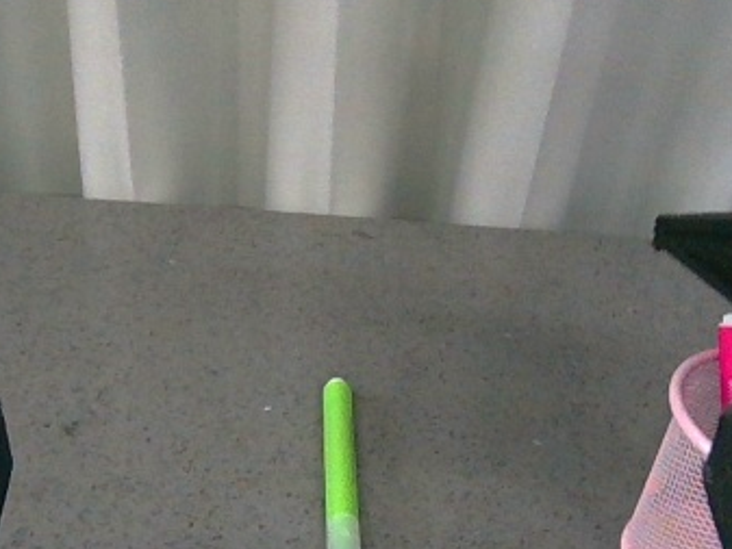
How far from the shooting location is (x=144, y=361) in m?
0.50

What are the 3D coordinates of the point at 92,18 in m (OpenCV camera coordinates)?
(-0.185, -0.173, 0.566)

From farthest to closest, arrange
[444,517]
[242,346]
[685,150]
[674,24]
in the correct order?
[685,150], [674,24], [242,346], [444,517]

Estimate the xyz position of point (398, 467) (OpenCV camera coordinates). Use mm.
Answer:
(16, 99, 453)

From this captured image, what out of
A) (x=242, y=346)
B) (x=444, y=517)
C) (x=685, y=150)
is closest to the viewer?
(x=444, y=517)

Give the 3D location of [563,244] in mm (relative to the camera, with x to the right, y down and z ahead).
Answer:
(147, -23, 672)

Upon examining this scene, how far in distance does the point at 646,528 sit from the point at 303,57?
36.9 cm

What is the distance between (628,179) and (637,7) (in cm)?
14.4

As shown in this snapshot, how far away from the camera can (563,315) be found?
1.924 ft

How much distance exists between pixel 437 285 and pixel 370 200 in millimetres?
105

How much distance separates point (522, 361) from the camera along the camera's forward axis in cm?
53.9

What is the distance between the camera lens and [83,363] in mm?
491

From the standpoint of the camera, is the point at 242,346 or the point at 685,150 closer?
the point at 242,346

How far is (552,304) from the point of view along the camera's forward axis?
1.962 ft

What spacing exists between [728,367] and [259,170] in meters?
0.41

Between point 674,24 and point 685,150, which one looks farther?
point 685,150

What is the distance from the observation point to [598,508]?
0.45 meters

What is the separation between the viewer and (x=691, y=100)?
26.05 inches

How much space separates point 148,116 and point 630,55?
0.35 m

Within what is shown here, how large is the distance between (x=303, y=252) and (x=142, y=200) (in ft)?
0.46

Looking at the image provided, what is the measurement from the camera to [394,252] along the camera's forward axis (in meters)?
0.64

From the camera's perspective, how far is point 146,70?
0.60 m

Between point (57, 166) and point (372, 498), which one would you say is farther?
point (57, 166)
